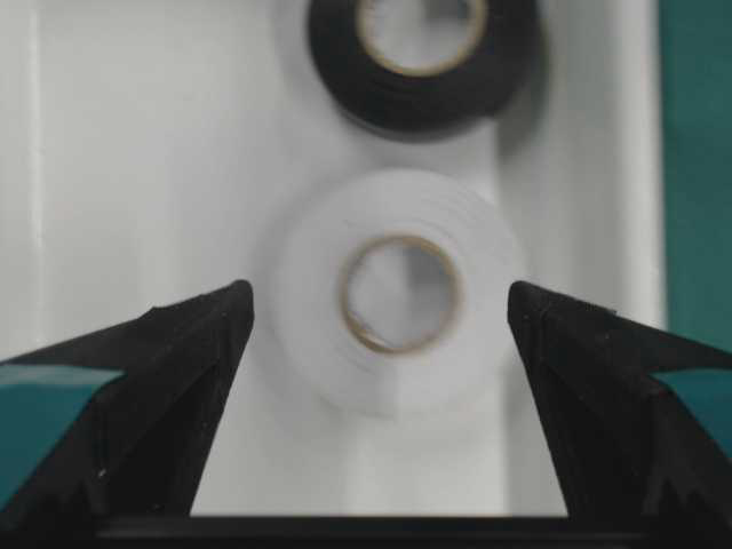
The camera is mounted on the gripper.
Looking at this photo, what's the depth of the point at (594,430), in cm? Reply in plain English.
Answer:
The depth is 13.0 cm.
How much distance separates the camera from the point at (269,110), in cm? Reply in plain English.
Answer:
Somewhere near 24.0 cm.
Next: the point at (109,93) or the point at (570,241), which is closer to the camera? Reply in plain English.
Answer:
I'd say the point at (570,241).
Depth reading at the point at (596,341), in cm? Reply in plain English.
Answer:
11.4 cm, roughly.
need distance the point at (570,241) to the point at (596,341)
Answer in cm. Reply in plain English.
Answer:
It's about 10.5 cm.
Determine whether the point at (135,269) is positioned at a distance of less than 10 cm from the camera. Write 1 for yes and 0 for no.
Answer:
0
